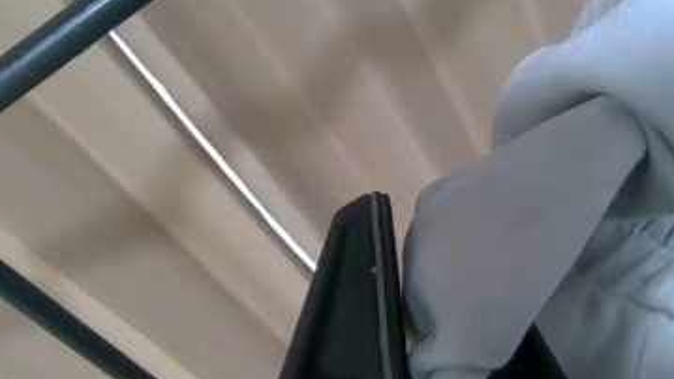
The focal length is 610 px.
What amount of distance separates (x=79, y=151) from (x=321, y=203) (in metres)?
0.252

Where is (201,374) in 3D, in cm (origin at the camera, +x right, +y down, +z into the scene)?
(-16.6, 22.7, 73.4)

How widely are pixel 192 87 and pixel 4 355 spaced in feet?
1.164

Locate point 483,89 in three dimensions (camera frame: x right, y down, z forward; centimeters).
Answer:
(15.7, -10.7, 66.4)

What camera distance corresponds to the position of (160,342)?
2.270 feet

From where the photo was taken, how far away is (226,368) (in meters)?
0.745

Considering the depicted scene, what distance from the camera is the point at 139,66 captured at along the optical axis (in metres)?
0.541

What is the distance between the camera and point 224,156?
606mm

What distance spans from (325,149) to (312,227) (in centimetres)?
9.6

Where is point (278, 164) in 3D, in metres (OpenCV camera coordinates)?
(-0.060, -0.025, 0.639)

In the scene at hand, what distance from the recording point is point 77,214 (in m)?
0.592

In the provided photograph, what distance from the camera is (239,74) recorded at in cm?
58.6

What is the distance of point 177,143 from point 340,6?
196 millimetres

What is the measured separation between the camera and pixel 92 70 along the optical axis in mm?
526

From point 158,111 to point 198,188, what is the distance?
84mm

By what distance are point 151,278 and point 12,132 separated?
20.1cm

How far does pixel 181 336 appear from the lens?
70.1 centimetres

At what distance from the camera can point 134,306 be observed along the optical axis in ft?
2.173
